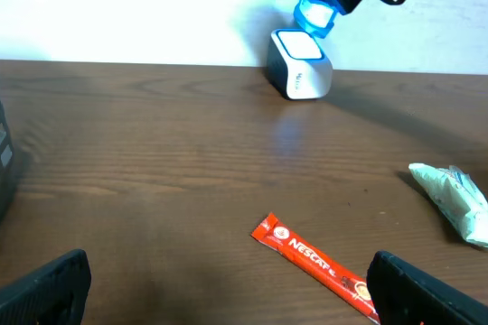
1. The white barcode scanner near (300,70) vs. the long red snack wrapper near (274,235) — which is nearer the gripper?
long red snack wrapper
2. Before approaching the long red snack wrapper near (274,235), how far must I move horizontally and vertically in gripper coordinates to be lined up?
45 mm to the right, 112 mm down
